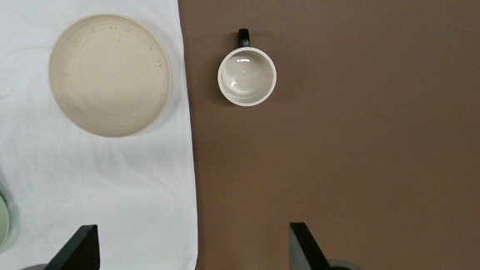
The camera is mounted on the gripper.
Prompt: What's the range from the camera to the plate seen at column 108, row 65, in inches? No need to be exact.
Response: 24 in

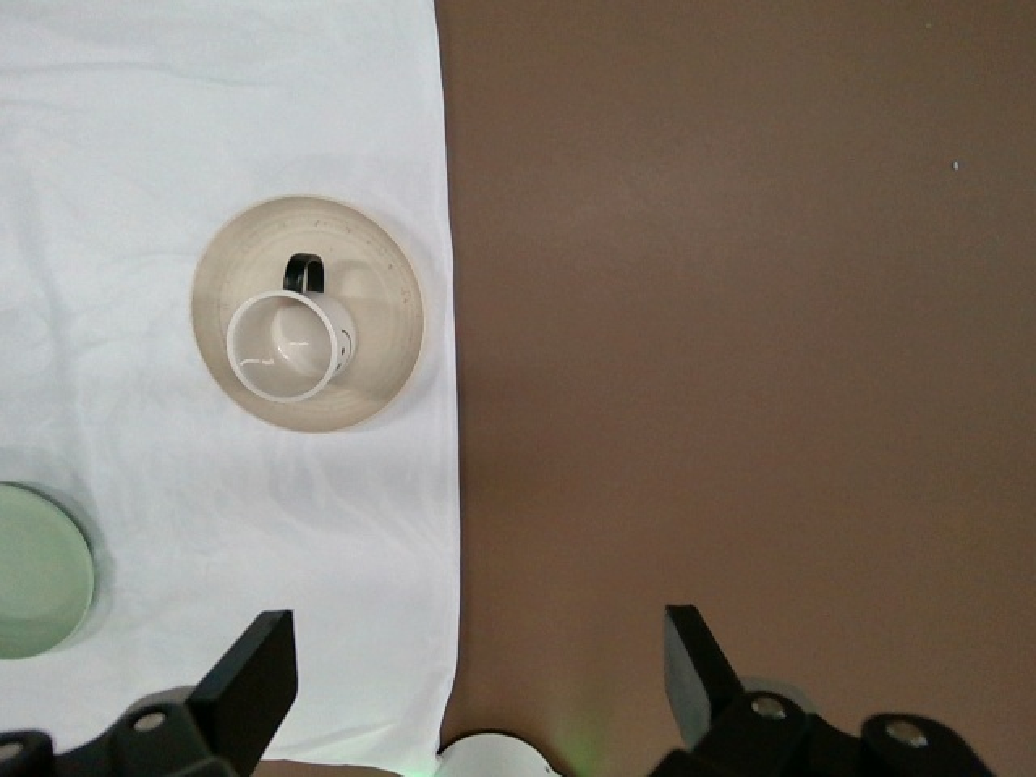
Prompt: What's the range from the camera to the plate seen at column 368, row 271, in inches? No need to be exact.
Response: 24 in

